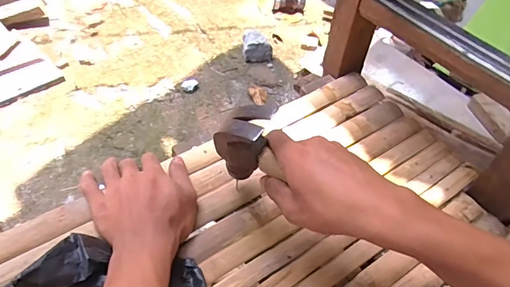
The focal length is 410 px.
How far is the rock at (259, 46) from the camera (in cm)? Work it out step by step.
Opposite edges: (255, 30), (255, 62)
Real size ≈ 11.1 cm
Size in the image = 62 − 30 = 32 px
Distance = focal length × real size / size in the image = 410 × 11.1 / 32 = 142.2 cm
